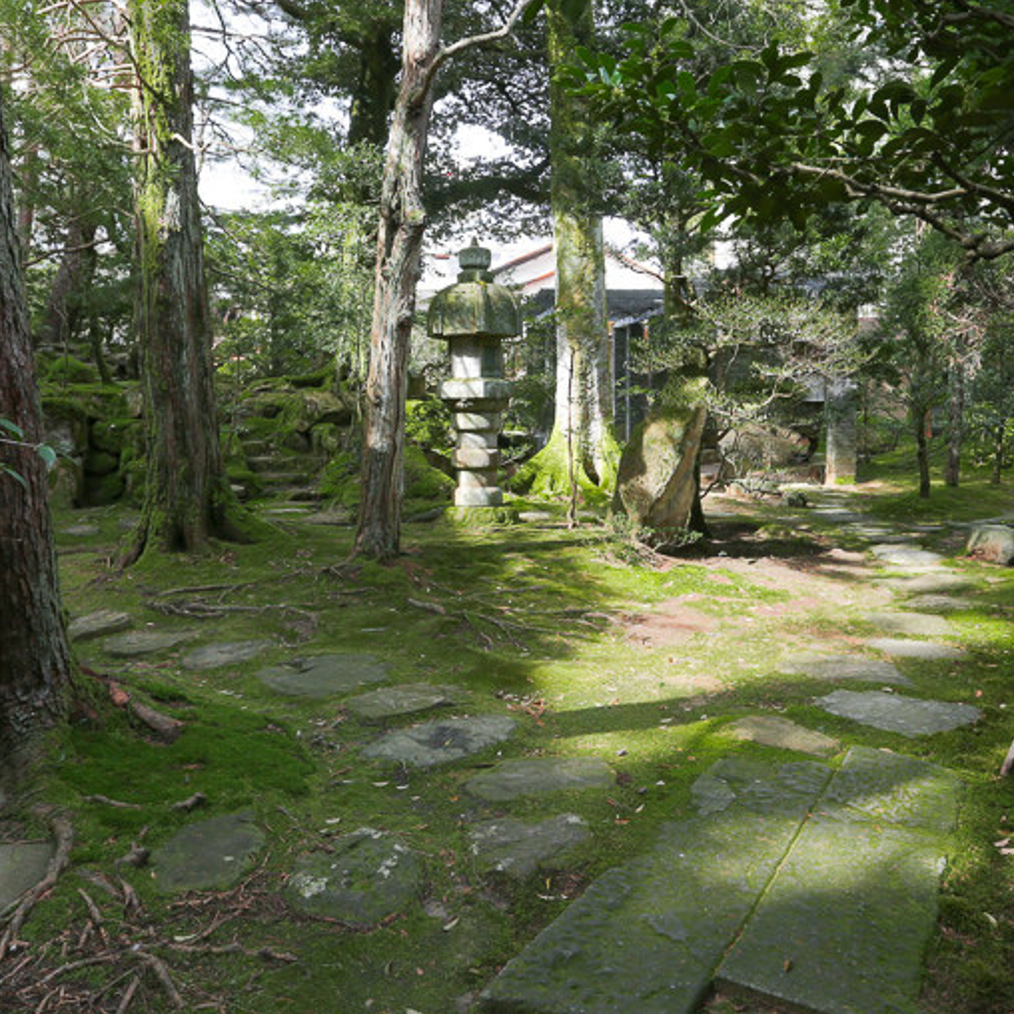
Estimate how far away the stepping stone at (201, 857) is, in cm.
259.6
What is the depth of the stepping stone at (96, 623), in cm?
510.2
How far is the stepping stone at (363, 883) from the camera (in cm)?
250.2
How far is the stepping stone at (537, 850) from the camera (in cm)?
271.5
